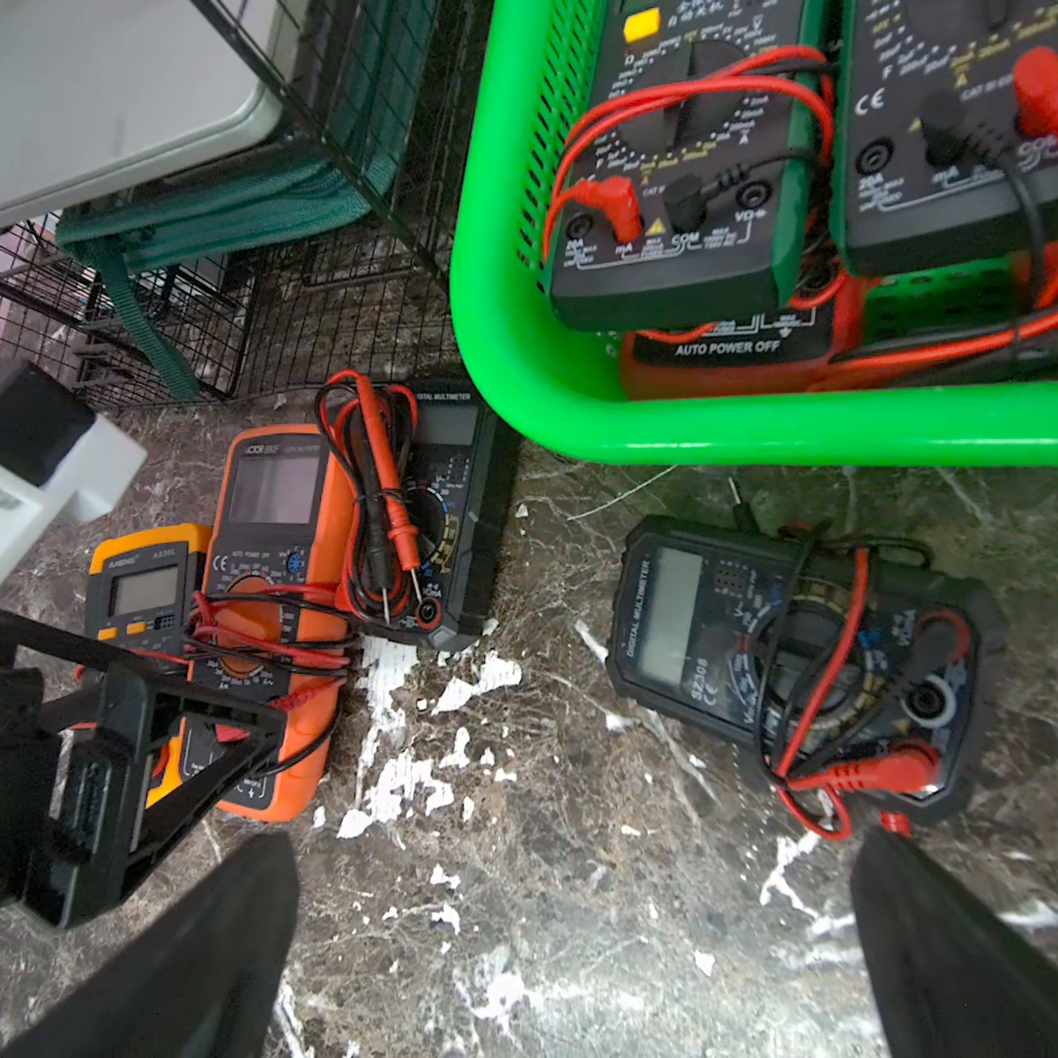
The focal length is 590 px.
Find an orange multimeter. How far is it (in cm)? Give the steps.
Location: (287, 501)
Edge pixels: (199, 619), (347, 626)
Size in pixels = sqrt((347 - 199)**2 + (626 - 619)**2) = 148 px
Real size ~ 7.4 cm
Depth = focal length * real size / size in pixels = 590 * 7.4 / 148 = 29.5 cm
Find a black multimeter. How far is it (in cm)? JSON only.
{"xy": [704, 600], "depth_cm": 20.3}
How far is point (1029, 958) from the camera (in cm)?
6.8
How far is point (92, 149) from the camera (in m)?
0.178
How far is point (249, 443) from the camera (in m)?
0.306
